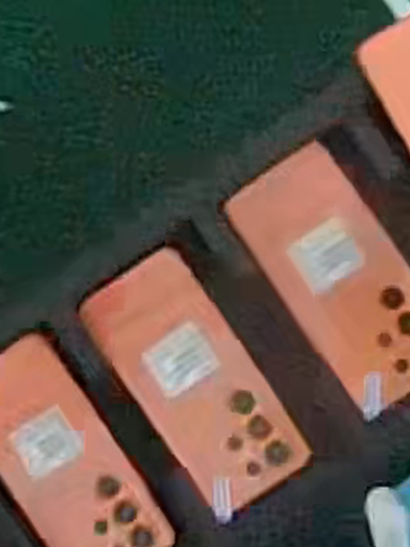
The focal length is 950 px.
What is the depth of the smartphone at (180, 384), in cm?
62.7
